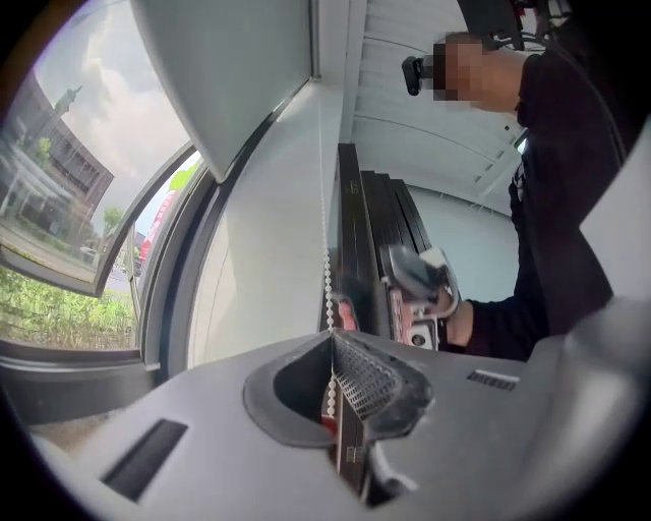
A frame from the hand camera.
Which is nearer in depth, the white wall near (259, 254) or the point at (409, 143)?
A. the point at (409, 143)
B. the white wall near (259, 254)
B.

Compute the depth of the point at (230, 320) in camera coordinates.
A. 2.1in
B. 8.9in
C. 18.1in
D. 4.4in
B.

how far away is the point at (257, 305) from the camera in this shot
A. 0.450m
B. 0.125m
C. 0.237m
C.

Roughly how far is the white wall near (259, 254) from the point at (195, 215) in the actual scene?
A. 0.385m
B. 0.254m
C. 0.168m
C.

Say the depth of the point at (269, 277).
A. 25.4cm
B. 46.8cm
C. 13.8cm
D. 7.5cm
A.

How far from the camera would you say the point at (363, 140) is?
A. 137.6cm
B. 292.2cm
A.

